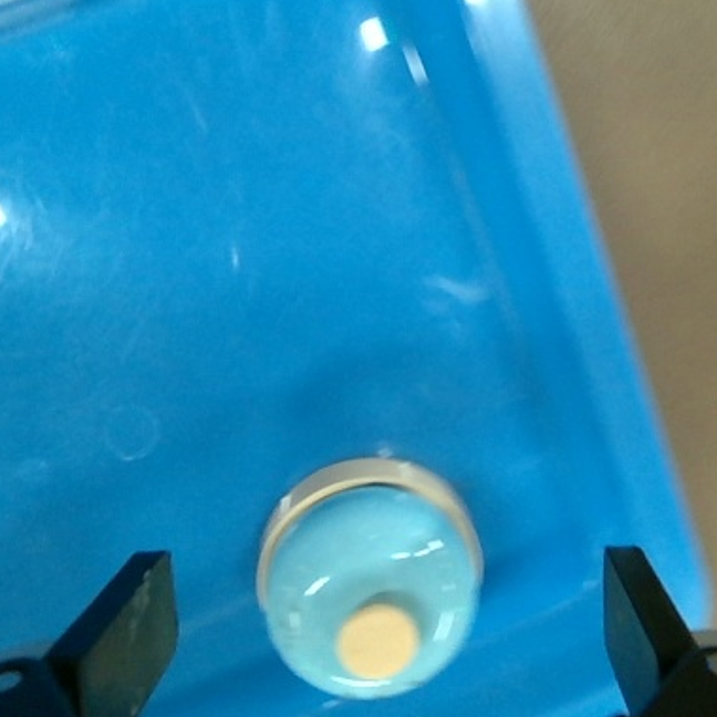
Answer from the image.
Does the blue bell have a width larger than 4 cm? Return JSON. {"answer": true}
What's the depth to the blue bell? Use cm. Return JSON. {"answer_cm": 18.9}
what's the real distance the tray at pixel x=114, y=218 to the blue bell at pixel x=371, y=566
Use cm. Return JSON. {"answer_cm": 11.4}
